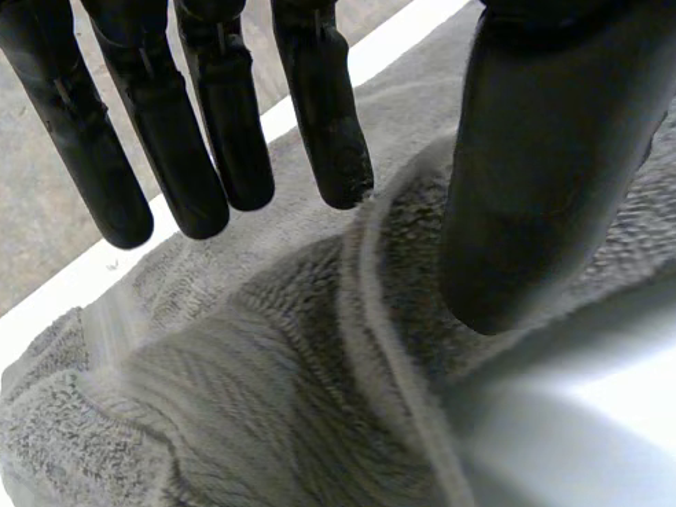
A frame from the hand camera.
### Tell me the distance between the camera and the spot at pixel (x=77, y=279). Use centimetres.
53.4 cm

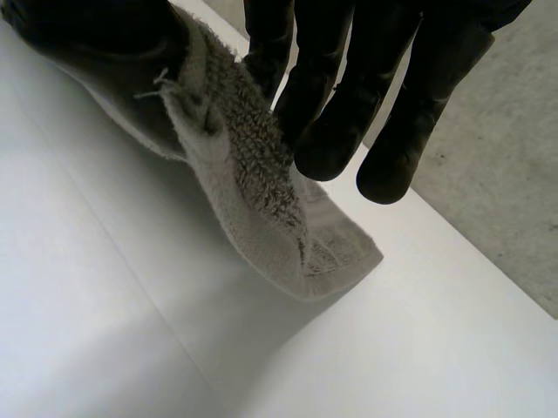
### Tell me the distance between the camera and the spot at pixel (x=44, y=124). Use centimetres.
30.0 cm

